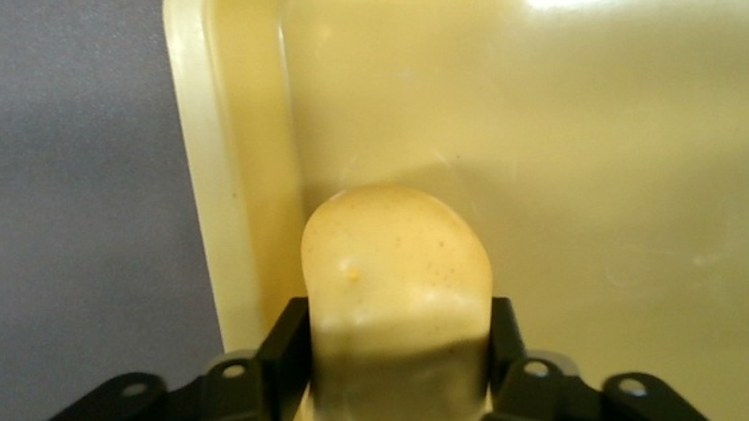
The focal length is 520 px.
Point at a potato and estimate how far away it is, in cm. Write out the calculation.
Location: (397, 271)
Edges: (311, 326), (488, 326)
Span in the image = 488 - 311 = 177 px
Physical span ~ 4.9 cm
Depth = focal length * physical span / span in the image = 520 * 4.9 / 177 = 14.4 cm
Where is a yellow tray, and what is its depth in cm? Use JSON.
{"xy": [594, 47], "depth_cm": 17.5}
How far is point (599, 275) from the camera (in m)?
0.190
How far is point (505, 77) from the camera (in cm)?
17.7
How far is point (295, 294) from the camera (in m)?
0.188
